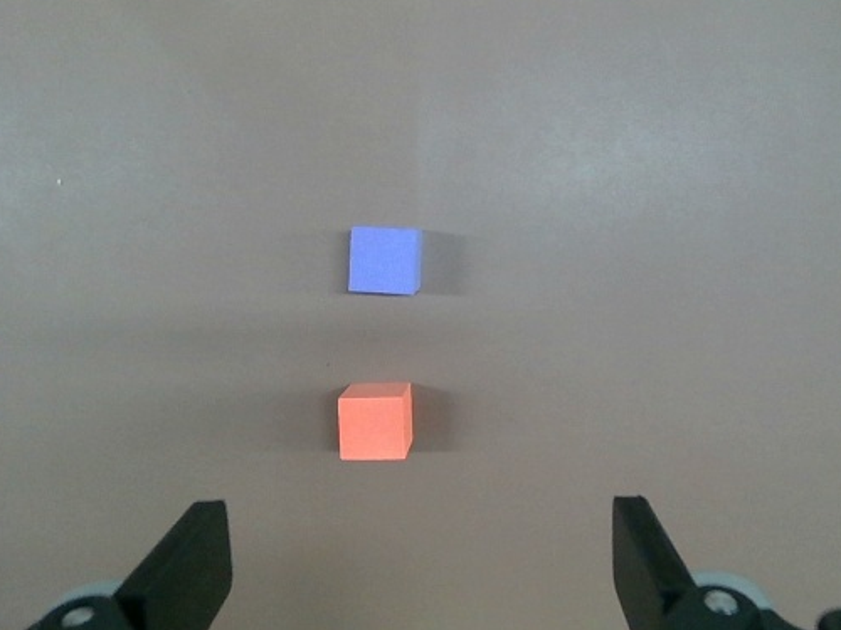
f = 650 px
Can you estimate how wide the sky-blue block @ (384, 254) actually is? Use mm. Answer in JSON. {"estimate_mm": 64}
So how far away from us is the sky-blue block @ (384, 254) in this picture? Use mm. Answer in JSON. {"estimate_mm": 602}
